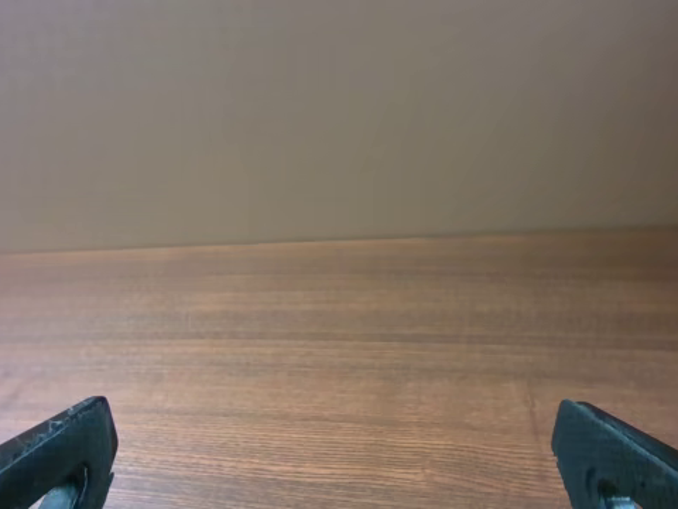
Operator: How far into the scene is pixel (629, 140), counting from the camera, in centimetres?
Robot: Approximately 52.0 centimetres
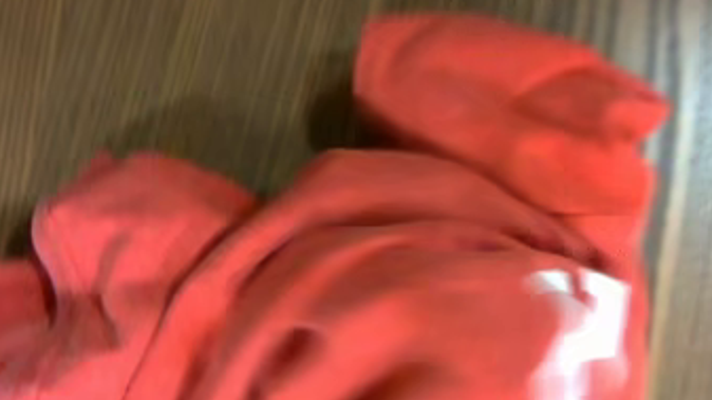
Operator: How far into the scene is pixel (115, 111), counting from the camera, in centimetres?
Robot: Approximately 28.5 centimetres
